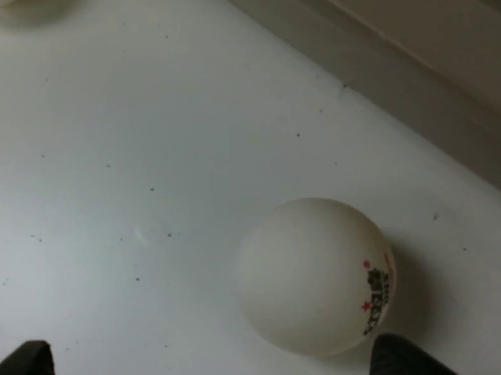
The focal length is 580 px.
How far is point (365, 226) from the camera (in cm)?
14.1
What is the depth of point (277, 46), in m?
0.201
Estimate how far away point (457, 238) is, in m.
0.172
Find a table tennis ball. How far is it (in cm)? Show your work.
Position in the image: (316, 276)
Opposite edges: (241, 245), (387, 306)
Apparent span = √((387 - 241)² + (306 - 245)²) = 158 px
True span ≈ 4.0 cm
Distance from the camera = focal length · true span / apparent span = 580 · 4.0 / 158 = 14.7 cm
